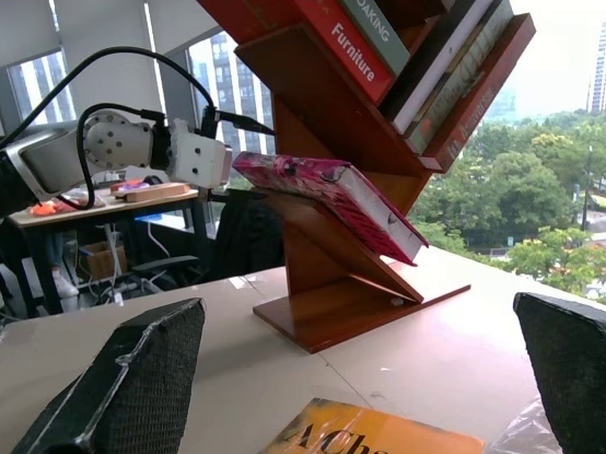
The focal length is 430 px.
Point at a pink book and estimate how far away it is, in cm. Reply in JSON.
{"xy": [330, 204], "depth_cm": 44.3}
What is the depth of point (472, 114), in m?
0.543
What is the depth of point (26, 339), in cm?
63.7
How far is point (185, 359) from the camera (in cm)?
8.8
